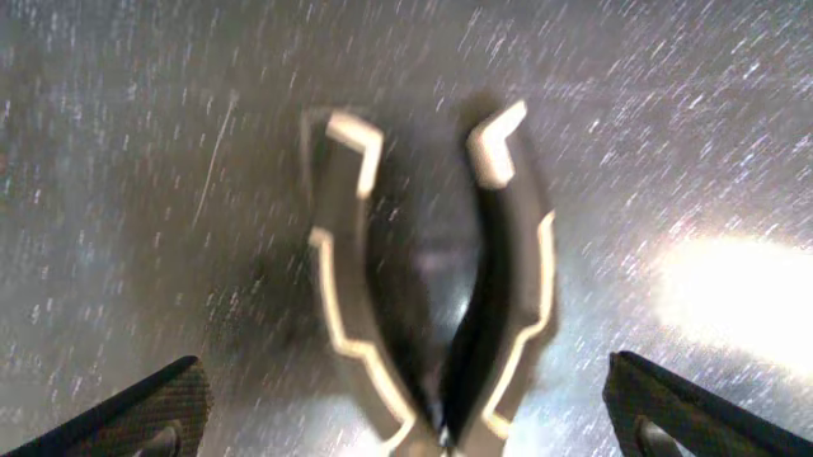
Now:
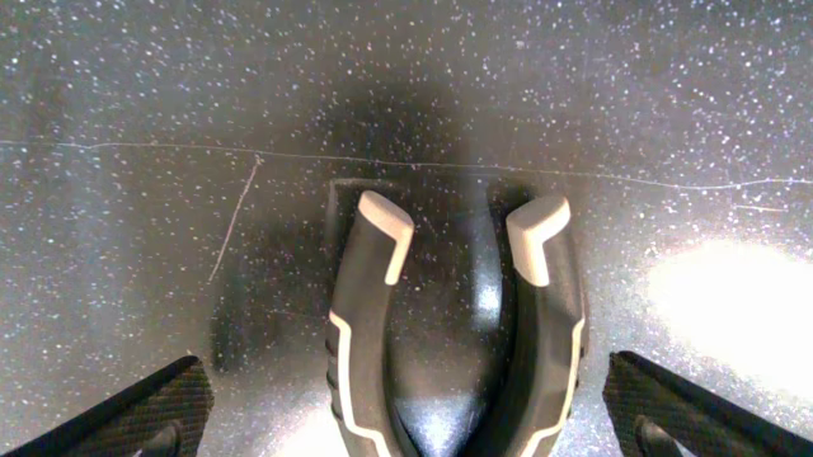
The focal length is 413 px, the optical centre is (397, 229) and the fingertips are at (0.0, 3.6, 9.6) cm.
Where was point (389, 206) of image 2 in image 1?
[356, 119]
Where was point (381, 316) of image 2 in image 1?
[360, 229]
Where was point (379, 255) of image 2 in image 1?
[351, 166]
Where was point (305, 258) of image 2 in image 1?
[284, 192]
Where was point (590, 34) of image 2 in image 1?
out of view
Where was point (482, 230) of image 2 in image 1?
[448, 152]
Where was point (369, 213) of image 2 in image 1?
[338, 125]
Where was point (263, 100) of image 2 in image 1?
[233, 39]
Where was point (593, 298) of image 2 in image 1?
[560, 212]
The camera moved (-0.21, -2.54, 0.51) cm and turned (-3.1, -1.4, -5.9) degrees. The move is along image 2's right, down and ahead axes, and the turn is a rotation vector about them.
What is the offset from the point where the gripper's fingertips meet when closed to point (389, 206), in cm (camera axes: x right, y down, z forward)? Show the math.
In image 1: (356, 119)
Lens distortion: small
Without the rotation = (356, 119) rotated by (3.1, 1.4, 5.9) degrees = (378, 92)
Shift in y = 92 - 206 = -114 px
Pixels from centre = 92 - 229 = -137 px
Depth = (focal length · move down - pixels from centre · move ahead) / shift = (413 · (-2.54) - (-137) · 0.51) / (-114) = (-1049.02 - (-69.87)) / (-114) = -979.15 / (-114) = 8.6 cm
Right of the camera = (x - centre x) · depth / focal length = (389 - 397) · 8.6 / 413 = -0.2 cm
Down from the camera = (y - centre y) · depth / focal length = (206 - 229) · 8.6 / 413 = -0.5 cm
Offset = (right, down, depth) - fingertips = (-0.2, -0.5, 8.6) - (0.0, 3.6, 9.6) = (-0.2, -4.1, -1.0) cm
Would the fingertips close on that exact spot? no
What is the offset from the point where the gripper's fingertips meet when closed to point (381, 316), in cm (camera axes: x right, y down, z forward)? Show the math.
In image 1: (360, 229)
Lens distortion: small
Without the rotation = (360, 229) rotated by (3.1, 1.4, 5.9) degrees = (371, 203)
Shift in y = 203 - 316 = -113 px
Pixels from centre = 203 - 229 = -26 px
Depth = (focal length · move down - pixels from centre · move ahead) / shift = (413 · (-2.54) - (-26) · 0.51) / (-113) = (-1049.02 - (-13.26)) / (-113) = -1035.76 / (-113) = 9.2 cm
Right of the camera = (x - centre x) · depth / focal length = (381 - 397) · 9.2 / 413 = -0.4 cm
Down from the camera = (y - centre y) · depth / focal length = (316 - 229) · 9.2 / 413 = 1.9 cm
Offset = (right, down, depth) - fingertips = (-0.4, 1.9, 9.2) - (0.0, 3.6, 9.6) = (-0.4, -1.7, -0.4) cm
Would the fingertips close on that exact spot? maybe
